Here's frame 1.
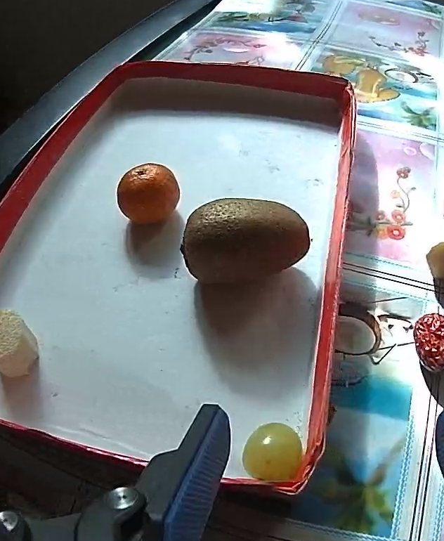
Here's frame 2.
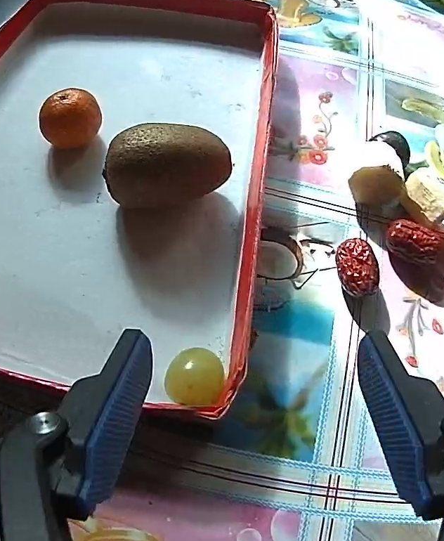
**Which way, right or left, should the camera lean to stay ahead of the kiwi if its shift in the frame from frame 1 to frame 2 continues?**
Left.

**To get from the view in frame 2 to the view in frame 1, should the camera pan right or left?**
Left.

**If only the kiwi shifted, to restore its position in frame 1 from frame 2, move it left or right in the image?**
Right.

